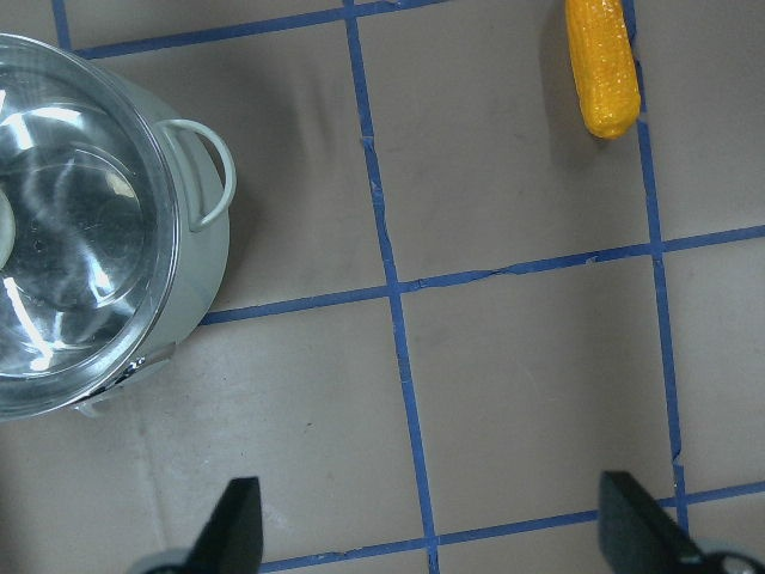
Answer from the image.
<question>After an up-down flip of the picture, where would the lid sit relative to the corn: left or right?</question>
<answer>Left.</answer>
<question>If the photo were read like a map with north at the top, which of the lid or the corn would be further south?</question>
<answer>The lid.</answer>
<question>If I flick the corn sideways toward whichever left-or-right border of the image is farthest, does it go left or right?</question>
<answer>Left.</answer>
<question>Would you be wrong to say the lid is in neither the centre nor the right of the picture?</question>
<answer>No.</answer>
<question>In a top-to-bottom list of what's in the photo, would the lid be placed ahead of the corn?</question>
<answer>No.</answer>
